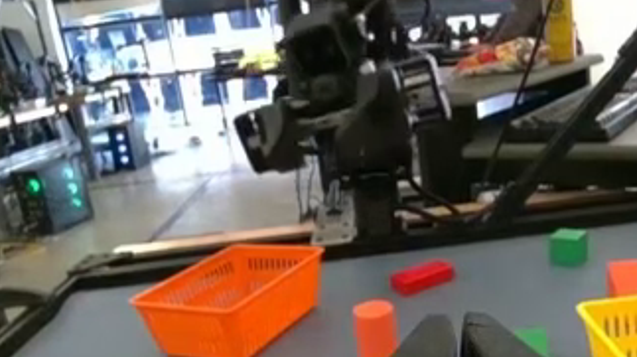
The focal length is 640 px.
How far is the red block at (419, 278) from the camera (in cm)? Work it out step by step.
Actual span ≈ 6.5 cm
Endpoints: (393, 287), (452, 267)
Apparent span = √((452 - 393)² + (287 - 267)²) = 62 px
Depth = focal length · actual span / apparent span = 640 · 6.5 / 62 = 67.1 cm
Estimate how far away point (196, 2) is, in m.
4.590
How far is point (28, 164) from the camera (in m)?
4.160
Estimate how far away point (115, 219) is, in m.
3.996
